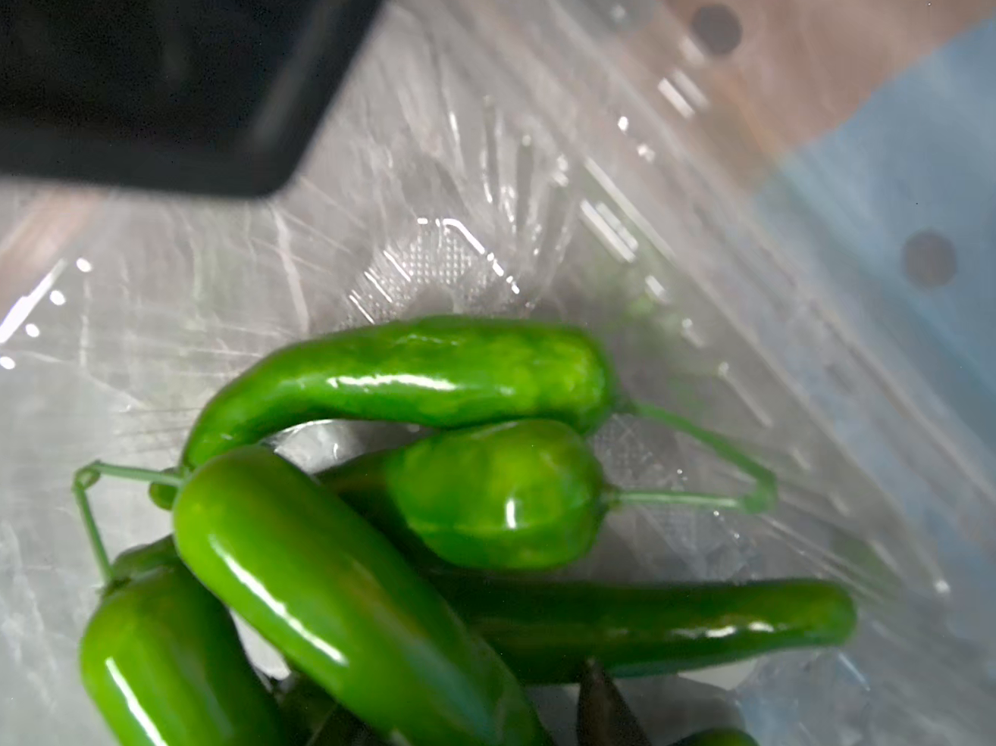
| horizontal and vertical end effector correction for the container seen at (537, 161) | 1.1 centimeters right; 8.2 centimeters up |
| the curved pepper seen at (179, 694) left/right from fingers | 5.5 centimeters left |
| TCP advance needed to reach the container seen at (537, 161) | 5.6 centimeters |
